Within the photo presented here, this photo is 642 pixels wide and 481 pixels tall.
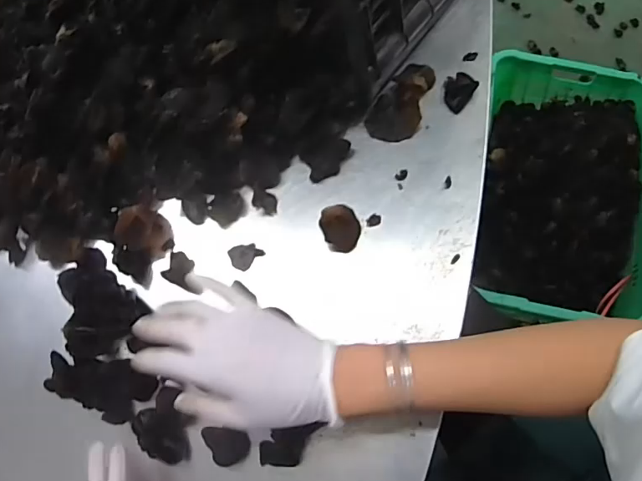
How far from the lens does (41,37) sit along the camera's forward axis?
0.467m

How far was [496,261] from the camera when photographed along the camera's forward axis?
1105mm

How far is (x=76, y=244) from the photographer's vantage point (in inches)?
18.78

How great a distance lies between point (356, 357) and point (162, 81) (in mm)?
326

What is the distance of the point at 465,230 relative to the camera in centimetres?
42.2

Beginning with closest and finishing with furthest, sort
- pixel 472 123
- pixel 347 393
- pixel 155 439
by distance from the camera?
1. pixel 347 393
2. pixel 155 439
3. pixel 472 123

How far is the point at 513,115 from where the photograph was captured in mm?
1155

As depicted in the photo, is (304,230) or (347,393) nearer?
(347,393)

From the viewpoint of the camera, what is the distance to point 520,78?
1.111 metres

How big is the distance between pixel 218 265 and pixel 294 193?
0.095 m

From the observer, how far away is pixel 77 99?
45.6 cm

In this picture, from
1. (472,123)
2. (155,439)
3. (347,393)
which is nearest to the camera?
(347,393)

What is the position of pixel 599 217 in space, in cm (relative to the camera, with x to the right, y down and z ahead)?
(61.4, -3.6, 100.8)

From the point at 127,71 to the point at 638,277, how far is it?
100.5 centimetres

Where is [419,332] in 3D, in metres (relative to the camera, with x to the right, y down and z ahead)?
(0.079, 0.073, 0.400)

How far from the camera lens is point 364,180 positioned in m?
0.460

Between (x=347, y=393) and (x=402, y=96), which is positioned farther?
(x=402, y=96)

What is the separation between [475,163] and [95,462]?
42.1 cm

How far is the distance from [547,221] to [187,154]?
0.861m

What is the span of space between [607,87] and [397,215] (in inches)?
37.45

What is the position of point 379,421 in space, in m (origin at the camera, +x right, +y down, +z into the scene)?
(0.047, 0.140, 0.378)

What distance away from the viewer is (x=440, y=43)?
1.601 feet
